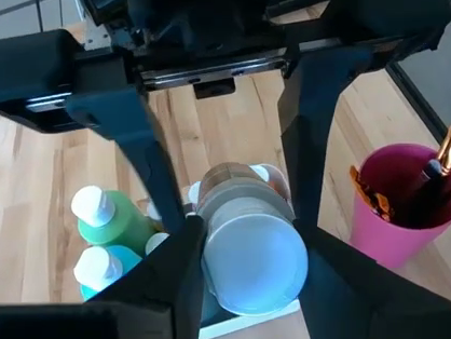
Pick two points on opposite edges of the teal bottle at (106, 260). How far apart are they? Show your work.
True span ≈ 4.5 cm
Opposite edges: (78, 280), (126, 247)
Span in the image = √((126 - 78)² + (280 - 247)²) = 58 px
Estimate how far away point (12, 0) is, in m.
2.638
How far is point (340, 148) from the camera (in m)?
0.443
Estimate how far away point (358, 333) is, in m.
0.064
